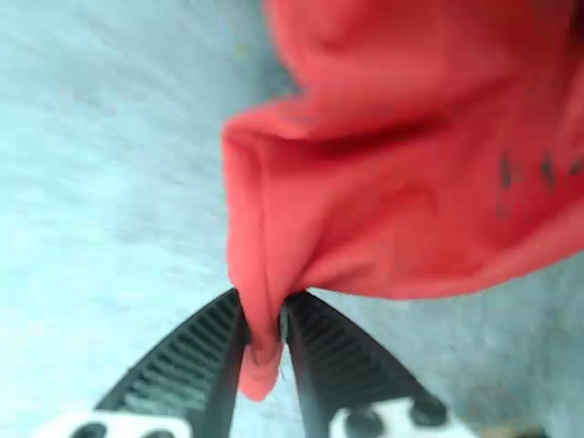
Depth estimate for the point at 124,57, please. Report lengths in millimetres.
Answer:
137 millimetres
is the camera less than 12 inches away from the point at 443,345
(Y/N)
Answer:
Y
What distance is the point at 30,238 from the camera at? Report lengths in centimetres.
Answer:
16.8 centimetres
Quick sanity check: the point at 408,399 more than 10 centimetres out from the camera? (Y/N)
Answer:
N
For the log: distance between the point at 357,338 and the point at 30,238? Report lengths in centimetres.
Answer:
14.0 centimetres
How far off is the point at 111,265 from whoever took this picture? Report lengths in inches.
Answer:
6.8 inches
